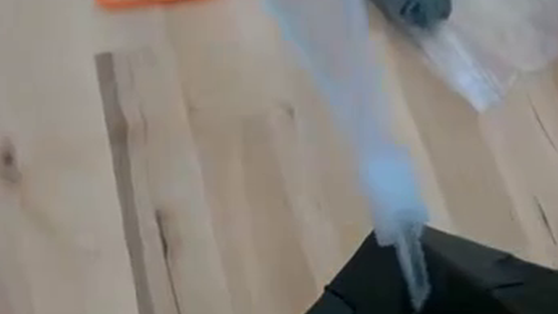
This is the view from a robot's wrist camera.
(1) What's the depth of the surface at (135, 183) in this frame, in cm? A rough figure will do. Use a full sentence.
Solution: From where the picture was taken, the surface at (135, 183) is about 29cm away.
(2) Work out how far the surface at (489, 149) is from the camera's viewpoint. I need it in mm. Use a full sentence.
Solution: The range from the camera to the surface at (489, 149) is 316mm.
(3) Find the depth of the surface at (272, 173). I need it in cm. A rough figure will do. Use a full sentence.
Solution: The distance from the camera to the surface at (272, 173) is 30cm.
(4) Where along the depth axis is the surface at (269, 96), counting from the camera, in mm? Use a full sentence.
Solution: The camera sees the surface at (269, 96) at a depth of 318mm.
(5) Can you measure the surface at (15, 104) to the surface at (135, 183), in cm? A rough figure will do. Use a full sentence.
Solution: The distance of the surface at (15, 104) from the surface at (135, 183) is about 8cm.
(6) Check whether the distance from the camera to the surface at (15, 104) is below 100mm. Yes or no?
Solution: No.
